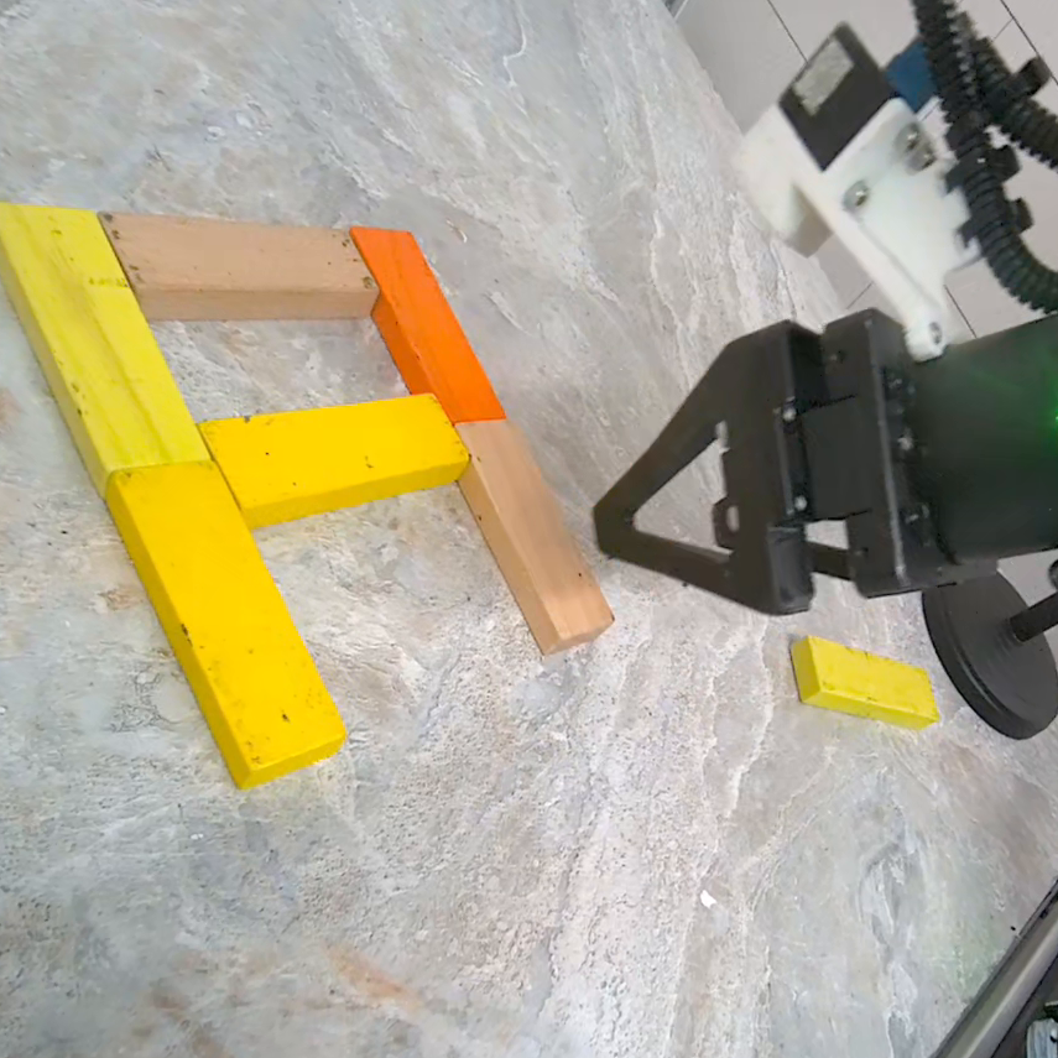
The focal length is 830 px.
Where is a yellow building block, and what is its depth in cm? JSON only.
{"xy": [97, 350], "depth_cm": 24.5}
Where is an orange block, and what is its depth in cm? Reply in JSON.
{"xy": [436, 360], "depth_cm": 32.4}
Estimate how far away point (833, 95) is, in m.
0.208
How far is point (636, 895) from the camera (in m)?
0.289
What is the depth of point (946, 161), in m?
0.206
